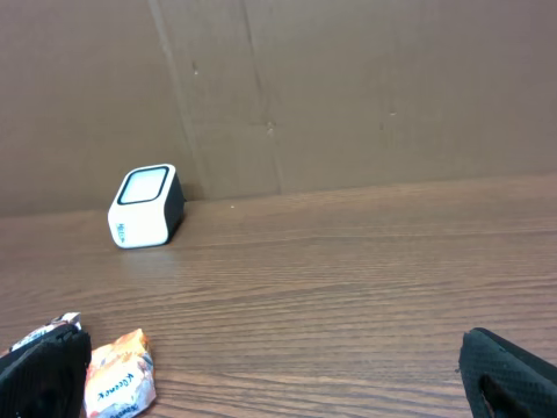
(1) How much greater is the camera distance to point x=331, y=222 than to point x=282, y=300?
[A] 134 millimetres
[B] 92 millimetres
Solution: [A]
(2) How much greater is the camera distance to point x=432, y=114 than to point x=465, y=244?
[A] 26 millimetres
[B] 56 millimetres
[C] 123 millimetres
[D] 12 millimetres
Solution: [C]
(3) Has point x=248, y=246 got more than 300 millimetres of space between it and the camera?
[A] No
[B] Yes
Solution: [B]
(4) Tell me the distance from the viewpoint to point x=438, y=122.
[A] 276 millimetres
[B] 1100 millimetres
[C] 138 millimetres
[D] 551 millimetres
Solution: [D]
(5) Tell me the distance from the camera to point x=470, y=55.
[A] 254 millimetres
[B] 502 millimetres
Solution: [B]
(6) Measure point x=470, y=55 to point x=248, y=246, straight line.
[A] 767 millimetres
[B] 205 millimetres
[C] 106 millimetres
[D] 396 millimetres
Solution: [D]
